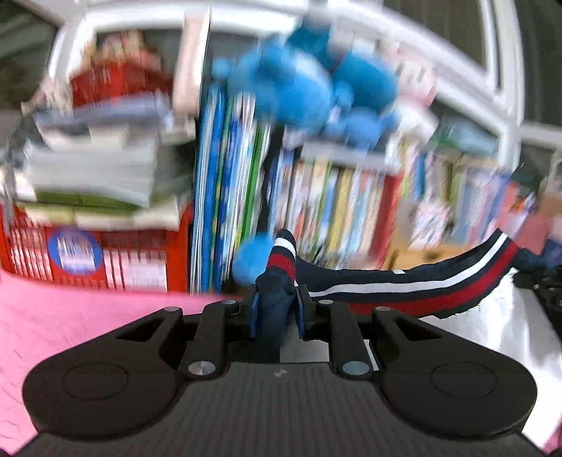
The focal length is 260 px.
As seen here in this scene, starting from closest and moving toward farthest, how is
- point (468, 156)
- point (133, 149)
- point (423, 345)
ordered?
point (423, 345), point (133, 149), point (468, 156)

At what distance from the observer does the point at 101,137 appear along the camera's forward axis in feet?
0.784

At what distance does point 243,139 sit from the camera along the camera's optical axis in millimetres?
335

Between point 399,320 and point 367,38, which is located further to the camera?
point 367,38

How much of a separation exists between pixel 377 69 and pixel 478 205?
0.427 meters

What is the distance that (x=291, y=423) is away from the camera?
0.042 metres

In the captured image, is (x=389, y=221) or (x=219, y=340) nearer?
(x=219, y=340)

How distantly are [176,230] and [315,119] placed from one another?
0.263 meters

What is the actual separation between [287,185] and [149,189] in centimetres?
21.8

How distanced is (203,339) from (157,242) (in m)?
0.289

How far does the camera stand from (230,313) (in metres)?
0.101

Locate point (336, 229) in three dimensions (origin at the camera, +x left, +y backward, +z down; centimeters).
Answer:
(-10.2, -47.1, 0.3)

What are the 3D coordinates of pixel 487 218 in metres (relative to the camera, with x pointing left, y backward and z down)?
(-0.594, -0.579, -0.027)

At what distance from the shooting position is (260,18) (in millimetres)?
427

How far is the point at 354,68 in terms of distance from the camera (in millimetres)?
364

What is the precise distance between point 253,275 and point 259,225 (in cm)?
7.6

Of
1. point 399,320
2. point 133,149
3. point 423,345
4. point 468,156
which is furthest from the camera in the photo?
point 468,156

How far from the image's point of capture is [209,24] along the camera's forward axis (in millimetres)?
271

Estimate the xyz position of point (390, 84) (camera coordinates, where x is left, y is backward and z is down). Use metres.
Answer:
(-0.191, -0.379, -0.251)

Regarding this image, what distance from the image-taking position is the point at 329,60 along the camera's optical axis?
1.201 ft

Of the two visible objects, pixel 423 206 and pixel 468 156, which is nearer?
pixel 423 206

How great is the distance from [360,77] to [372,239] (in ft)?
0.974

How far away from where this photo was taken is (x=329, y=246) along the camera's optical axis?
1.563ft
